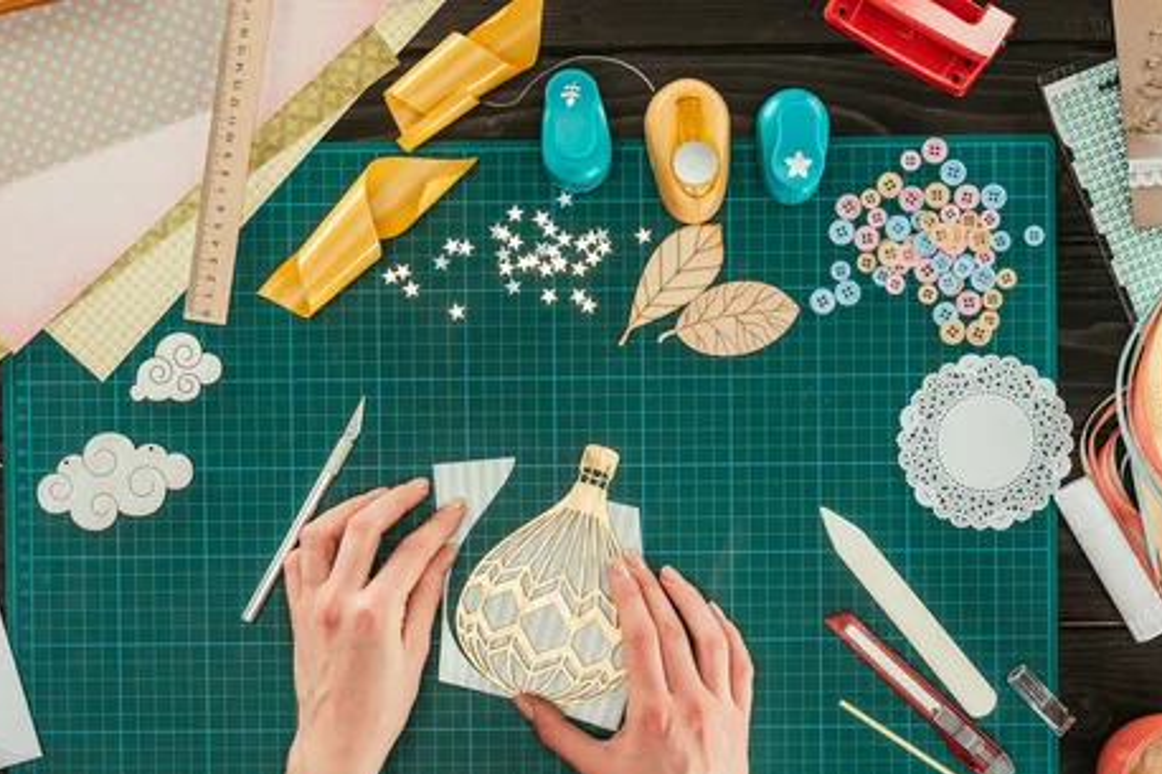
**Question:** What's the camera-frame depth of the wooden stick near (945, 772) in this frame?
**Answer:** About 81.9 cm

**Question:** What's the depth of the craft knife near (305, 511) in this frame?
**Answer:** About 81.7 cm

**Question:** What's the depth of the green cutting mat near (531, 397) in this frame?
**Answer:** About 81.7 cm

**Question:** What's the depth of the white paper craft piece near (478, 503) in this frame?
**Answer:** About 81.8 cm

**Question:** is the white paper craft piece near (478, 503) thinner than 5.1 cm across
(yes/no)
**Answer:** No

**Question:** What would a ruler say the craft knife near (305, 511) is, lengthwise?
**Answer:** About 14.4 cm

